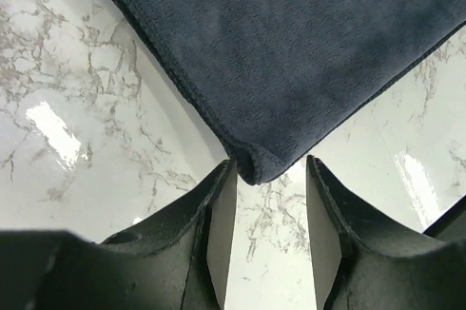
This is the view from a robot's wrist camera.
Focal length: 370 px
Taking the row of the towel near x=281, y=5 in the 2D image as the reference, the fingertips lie below it.
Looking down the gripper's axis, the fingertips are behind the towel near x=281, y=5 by 12 cm.
